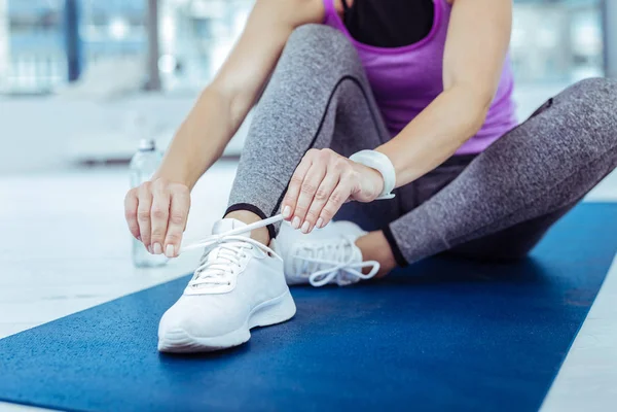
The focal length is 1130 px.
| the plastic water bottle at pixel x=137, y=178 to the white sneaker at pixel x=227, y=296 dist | 2.7ft |
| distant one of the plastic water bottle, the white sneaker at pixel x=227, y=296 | the plastic water bottle |
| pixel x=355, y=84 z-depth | 5.4ft |
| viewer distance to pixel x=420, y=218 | 5.4ft |
